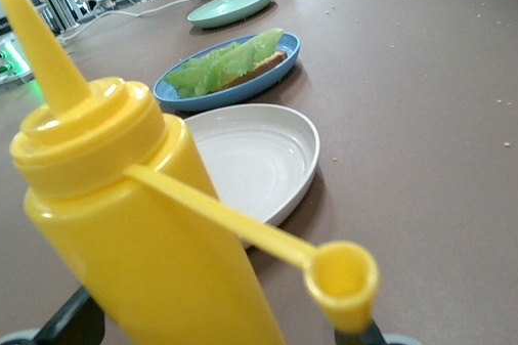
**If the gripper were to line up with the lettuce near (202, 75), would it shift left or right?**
left

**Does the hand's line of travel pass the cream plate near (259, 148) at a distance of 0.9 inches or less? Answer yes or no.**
no

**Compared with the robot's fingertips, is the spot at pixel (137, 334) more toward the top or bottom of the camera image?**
bottom

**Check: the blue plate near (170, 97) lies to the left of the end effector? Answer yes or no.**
yes

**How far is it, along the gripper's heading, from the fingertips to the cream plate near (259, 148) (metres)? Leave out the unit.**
0.181

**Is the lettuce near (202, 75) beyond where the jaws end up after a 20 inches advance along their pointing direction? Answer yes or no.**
no

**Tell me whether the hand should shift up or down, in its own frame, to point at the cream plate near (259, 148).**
up

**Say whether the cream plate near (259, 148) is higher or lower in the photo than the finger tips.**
higher

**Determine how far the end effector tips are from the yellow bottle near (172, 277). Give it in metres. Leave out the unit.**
0.069

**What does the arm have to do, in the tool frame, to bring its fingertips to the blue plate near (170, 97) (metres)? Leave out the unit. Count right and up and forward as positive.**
(-0.084, 0.087, 0.341)

